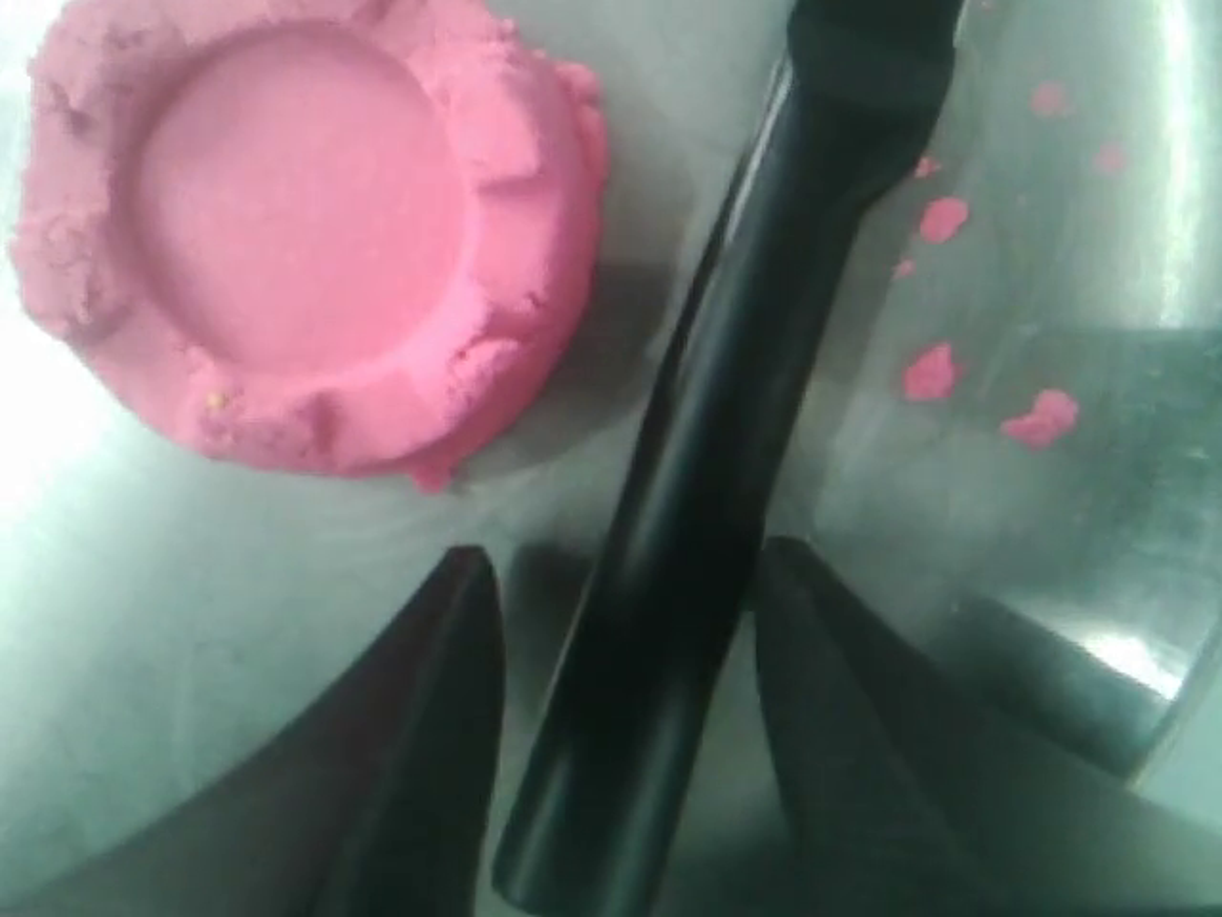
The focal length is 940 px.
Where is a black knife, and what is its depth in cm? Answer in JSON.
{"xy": [726, 438], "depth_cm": 11.1}
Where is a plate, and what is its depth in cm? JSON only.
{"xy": [153, 572], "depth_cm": 12.5}
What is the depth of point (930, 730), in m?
0.08
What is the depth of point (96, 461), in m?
0.12
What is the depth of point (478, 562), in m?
0.12
